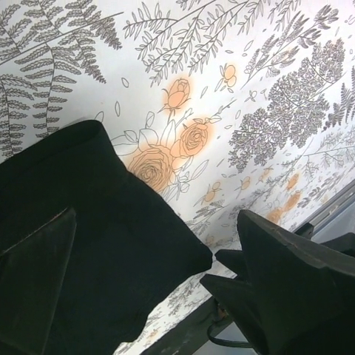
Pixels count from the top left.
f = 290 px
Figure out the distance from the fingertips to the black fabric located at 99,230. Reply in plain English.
My estimate: 6.4 centimetres.
